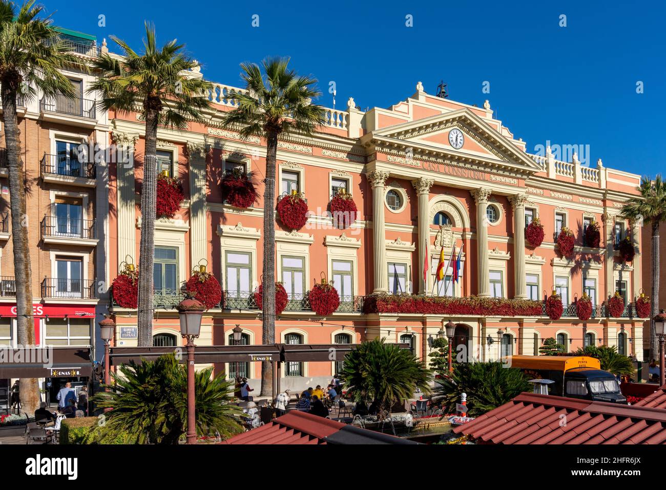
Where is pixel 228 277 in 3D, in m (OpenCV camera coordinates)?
(-5.42, 1.66, 31.66)

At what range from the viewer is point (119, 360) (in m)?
20.4

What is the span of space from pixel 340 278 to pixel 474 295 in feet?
31.9

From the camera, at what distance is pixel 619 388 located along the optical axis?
22.2 metres

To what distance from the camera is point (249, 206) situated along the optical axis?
106 feet

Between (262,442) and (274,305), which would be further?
(274,305)

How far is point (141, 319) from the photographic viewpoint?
80.6ft

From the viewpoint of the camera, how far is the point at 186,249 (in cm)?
3056

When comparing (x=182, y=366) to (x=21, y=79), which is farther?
(x=21, y=79)

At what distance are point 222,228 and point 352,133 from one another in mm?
10012

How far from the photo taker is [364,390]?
20.4 m

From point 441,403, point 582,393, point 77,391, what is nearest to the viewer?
point 441,403

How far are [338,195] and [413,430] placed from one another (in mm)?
17861

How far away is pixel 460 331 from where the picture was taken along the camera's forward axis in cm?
3966

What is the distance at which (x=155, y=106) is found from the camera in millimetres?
25109

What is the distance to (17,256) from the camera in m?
23.6

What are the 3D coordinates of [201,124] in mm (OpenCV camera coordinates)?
(-6718, -6144, 31188)

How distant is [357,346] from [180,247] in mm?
12682

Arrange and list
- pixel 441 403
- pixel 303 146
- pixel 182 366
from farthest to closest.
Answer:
pixel 303 146
pixel 441 403
pixel 182 366

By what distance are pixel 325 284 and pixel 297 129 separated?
856 cm

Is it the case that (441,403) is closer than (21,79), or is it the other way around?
(441,403)

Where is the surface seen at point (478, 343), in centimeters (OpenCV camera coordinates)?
(928, 630, 3912)

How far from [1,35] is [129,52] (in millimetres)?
4503
